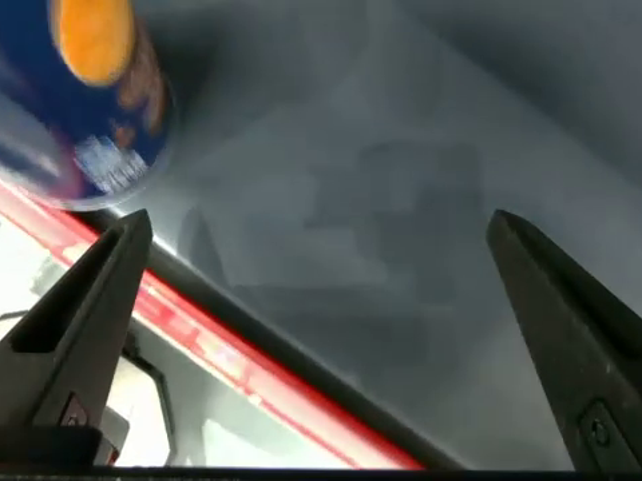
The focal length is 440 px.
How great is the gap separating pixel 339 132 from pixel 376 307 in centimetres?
6.9

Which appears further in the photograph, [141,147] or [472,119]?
[472,119]

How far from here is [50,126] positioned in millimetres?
99

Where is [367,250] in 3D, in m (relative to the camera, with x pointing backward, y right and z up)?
(-0.170, 0.017, -0.004)

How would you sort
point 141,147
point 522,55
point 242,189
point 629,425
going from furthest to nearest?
point 522,55, point 242,189, point 141,147, point 629,425

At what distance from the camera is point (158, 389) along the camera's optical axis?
0.878m

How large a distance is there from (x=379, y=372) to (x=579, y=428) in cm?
8.0

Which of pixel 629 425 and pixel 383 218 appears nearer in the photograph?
pixel 629 425

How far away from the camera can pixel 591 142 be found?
0.648 ft

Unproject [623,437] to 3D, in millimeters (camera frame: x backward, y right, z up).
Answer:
(-78, 50, -33)

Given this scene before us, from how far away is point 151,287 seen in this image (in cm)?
15.2

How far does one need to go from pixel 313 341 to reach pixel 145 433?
85.4 centimetres

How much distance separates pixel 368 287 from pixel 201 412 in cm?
91.0

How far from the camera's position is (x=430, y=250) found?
176mm

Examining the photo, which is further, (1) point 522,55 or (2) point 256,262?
(1) point 522,55

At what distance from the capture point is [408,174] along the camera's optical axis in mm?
178

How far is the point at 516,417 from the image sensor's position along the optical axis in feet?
0.571

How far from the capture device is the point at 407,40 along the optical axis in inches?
7.31

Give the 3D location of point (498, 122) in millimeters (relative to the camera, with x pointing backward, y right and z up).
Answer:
(-190, 73, 49)

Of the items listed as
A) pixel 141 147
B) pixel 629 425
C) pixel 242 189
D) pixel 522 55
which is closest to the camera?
pixel 629 425

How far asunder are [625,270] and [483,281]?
6.3 cm

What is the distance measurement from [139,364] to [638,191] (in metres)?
0.900

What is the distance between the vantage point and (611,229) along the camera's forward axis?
194mm
